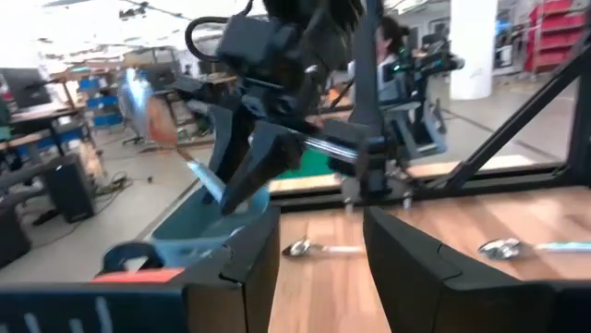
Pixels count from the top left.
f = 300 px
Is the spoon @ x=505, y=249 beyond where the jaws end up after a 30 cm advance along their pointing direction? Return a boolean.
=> False
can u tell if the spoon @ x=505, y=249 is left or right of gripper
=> right
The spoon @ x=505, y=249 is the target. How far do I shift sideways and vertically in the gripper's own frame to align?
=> 26.9 cm to the right and 18.2 cm down
